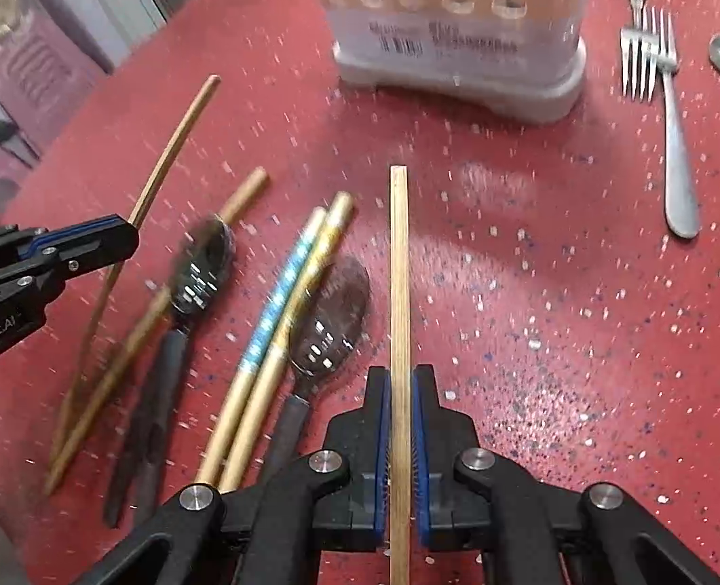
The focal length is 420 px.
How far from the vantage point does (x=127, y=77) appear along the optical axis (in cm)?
39.8

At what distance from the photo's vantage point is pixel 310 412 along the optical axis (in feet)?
0.522

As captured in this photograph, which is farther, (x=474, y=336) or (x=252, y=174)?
(x=252, y=174)

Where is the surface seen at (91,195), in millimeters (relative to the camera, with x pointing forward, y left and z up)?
(290, 226, 78)

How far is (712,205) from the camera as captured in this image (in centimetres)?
14.3

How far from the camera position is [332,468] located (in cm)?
7.8

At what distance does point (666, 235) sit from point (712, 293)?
3.4cm

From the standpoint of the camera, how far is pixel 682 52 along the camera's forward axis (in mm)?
188

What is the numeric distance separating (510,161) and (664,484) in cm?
15.9

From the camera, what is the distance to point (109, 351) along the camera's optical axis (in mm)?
208

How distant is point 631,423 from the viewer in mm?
122

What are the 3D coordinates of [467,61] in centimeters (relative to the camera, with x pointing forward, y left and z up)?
(18.1, -5.2, 11.6)

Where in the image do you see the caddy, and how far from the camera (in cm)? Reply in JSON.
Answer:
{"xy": [455, 36], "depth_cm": 17.0}

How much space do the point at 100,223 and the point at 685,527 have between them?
0.274 meters

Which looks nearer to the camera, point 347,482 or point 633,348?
point 347,482

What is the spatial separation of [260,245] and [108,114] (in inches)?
12.59

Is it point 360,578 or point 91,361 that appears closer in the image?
point 360,578

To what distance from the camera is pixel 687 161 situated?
155mm
